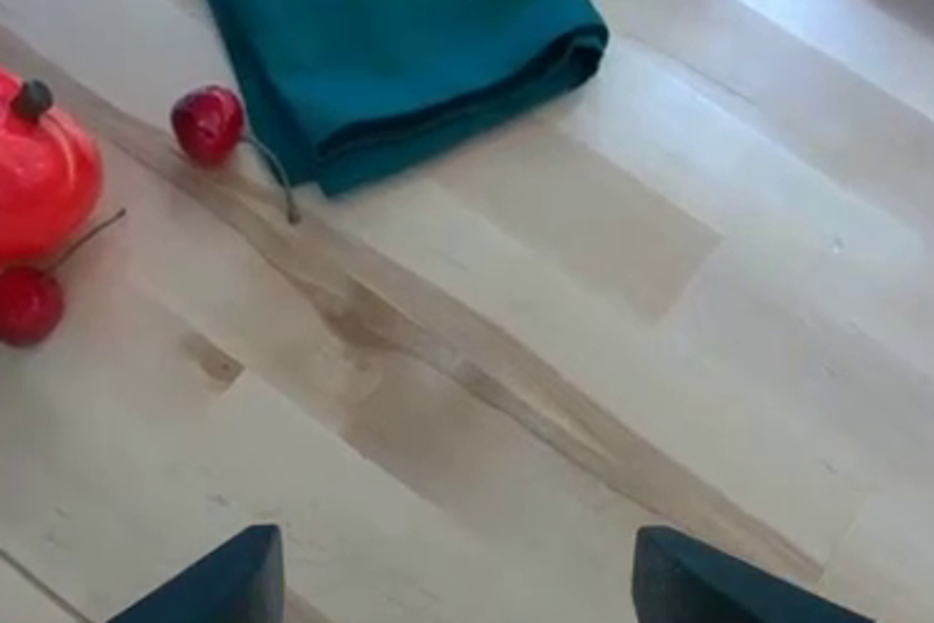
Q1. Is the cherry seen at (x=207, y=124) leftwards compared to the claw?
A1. yes

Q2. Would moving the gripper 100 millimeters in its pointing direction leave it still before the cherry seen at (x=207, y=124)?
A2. yes

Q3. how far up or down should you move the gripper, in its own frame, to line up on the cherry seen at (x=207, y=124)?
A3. up 54 millimeters

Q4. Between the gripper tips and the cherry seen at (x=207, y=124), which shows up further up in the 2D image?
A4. the cherry seen at (x=207, y=124)

